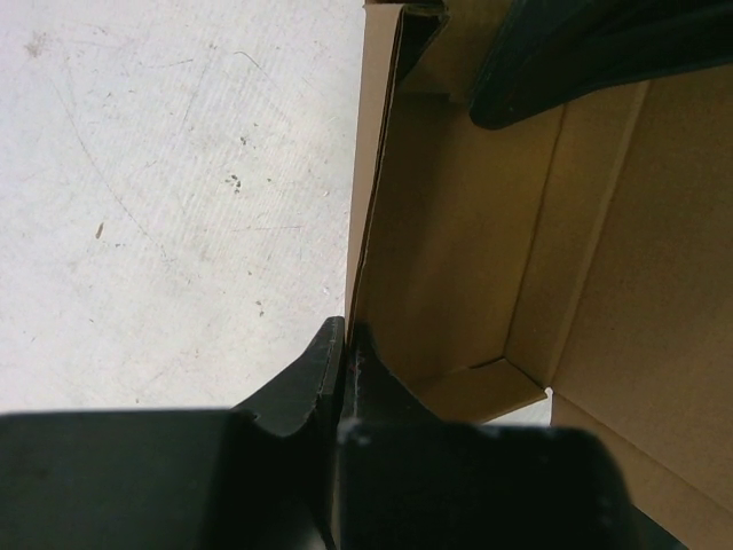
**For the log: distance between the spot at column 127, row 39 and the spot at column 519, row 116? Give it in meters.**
0.276 meters

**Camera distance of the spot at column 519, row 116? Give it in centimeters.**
11.1 centimeters

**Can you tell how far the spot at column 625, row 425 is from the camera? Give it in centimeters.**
15.1 centimeters

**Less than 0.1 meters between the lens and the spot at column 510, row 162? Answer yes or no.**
no

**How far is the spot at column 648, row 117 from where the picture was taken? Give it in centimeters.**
13.2 centimeters

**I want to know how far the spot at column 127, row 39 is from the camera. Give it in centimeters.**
28.0 centimeters

